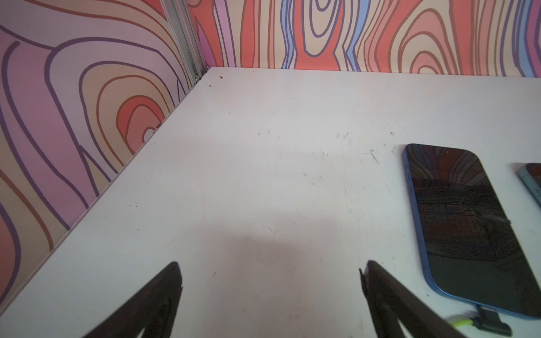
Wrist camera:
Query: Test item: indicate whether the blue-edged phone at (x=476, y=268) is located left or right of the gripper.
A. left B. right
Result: B
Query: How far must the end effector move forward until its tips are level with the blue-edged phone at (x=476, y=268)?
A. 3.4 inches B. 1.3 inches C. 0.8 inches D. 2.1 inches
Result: B
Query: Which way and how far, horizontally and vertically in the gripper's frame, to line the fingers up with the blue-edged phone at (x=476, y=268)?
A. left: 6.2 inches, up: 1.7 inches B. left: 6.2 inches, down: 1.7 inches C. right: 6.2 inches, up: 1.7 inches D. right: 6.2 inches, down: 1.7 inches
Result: D
